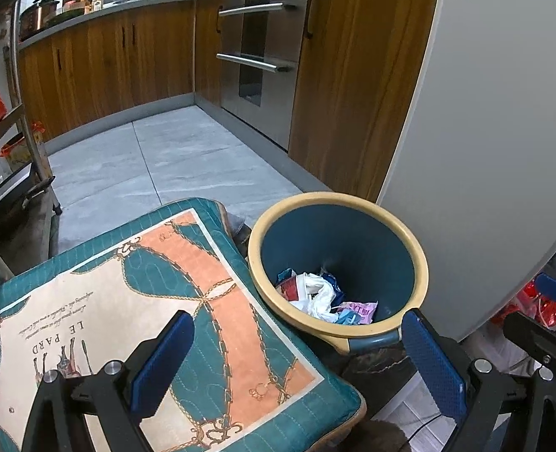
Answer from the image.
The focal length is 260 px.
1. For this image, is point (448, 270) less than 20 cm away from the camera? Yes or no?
No
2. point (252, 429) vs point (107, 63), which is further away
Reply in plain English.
point (107, 63)
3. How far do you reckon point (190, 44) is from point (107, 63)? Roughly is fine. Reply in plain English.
My estimate is 52 cm.
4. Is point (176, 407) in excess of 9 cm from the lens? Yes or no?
Yes
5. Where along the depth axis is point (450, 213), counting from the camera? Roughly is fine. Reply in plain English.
Roughly 34 cm.
